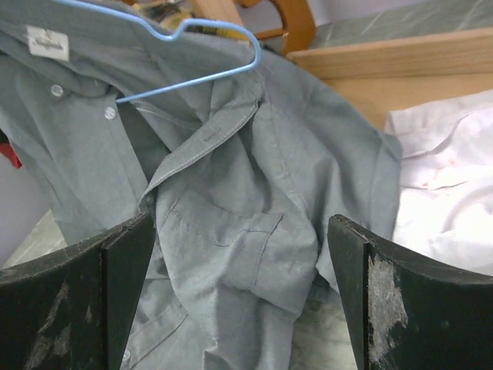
In the photo, the white shirt at pixel column 454, row 169 is found to the right of the gripper.
The forward distance from the fingertips along the gripper's pointing direction to the white shirt at pixel column 454, row 169 is 84 millimeters.
